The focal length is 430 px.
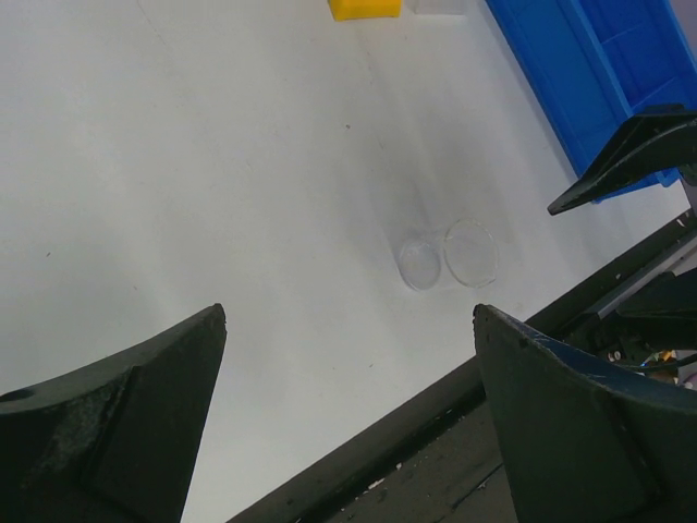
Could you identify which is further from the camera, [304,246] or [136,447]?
[304,246]

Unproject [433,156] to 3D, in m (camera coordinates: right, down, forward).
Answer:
(0.083, -0.110, 0.431)

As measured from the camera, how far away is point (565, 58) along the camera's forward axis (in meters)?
0.472

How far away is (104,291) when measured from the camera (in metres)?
0.282

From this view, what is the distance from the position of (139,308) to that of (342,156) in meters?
0.209

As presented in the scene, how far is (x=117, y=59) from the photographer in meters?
0.311

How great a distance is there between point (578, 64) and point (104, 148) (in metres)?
0.476

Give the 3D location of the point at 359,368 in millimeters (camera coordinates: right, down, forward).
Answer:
(6, 87, 356)

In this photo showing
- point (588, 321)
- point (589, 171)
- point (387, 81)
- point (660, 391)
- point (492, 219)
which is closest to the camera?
point (660, 391)

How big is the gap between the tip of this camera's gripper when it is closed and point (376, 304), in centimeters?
22.5

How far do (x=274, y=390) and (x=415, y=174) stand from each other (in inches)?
9.39

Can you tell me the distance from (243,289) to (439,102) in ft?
0.936

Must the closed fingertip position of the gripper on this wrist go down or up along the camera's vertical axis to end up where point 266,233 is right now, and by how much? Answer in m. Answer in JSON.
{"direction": "up", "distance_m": 0.043}

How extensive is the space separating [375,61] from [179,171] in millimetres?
225

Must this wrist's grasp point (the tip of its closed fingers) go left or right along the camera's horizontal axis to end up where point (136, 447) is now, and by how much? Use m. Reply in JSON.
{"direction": "left", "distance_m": 0.044}

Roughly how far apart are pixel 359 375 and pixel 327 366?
31mm

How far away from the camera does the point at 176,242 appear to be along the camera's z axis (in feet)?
1.011

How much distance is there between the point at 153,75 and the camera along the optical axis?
32.0 centimetres

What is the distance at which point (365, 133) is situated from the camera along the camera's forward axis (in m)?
0.398

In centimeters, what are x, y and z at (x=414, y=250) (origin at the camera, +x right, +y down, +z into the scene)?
(5.8, -1.4, 40.0)

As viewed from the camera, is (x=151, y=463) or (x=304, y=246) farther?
(x=304, y=246)

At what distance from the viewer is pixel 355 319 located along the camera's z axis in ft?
1.186

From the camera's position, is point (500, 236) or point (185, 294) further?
point (500, 236)

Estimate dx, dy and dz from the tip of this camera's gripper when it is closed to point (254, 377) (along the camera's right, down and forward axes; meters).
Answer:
(-0.071, 0.066, 0.167)

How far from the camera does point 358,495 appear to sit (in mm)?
335

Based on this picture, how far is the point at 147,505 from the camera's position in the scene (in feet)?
0.313

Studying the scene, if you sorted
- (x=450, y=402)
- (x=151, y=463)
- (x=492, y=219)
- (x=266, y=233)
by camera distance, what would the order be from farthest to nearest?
(x=492, y=219)
(x=450, y=402)
(x=266, y=233)
(x=151, y=463)
